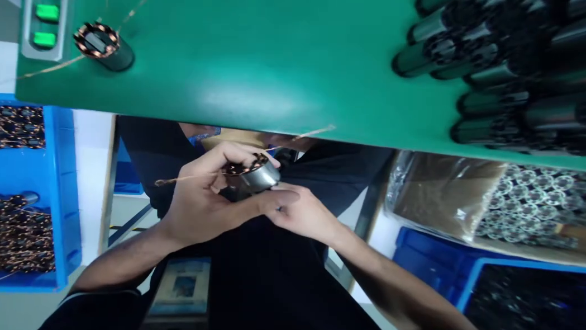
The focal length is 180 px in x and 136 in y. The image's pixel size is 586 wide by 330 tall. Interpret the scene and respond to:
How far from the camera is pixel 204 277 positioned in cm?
22.5

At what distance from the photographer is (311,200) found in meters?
0.31

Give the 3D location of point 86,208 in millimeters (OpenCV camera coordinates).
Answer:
(-520, 162, 316)

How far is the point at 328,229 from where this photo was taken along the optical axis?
30.0 cm

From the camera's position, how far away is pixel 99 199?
1.055 feet

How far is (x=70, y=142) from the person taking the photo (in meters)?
0.26

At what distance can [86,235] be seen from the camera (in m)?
0.33

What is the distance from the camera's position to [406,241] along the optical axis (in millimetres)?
669

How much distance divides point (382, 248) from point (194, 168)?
2.277 ft

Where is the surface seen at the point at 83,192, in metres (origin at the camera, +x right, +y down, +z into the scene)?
(-0.525, 0.103, 0.309)

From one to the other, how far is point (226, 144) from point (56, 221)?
0.49 m

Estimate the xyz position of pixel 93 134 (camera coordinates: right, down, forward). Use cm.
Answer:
(-47.1, -9.8, 29.2)

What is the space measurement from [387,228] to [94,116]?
0.89m

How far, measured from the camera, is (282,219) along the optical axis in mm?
291

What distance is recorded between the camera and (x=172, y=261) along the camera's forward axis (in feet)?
0.76
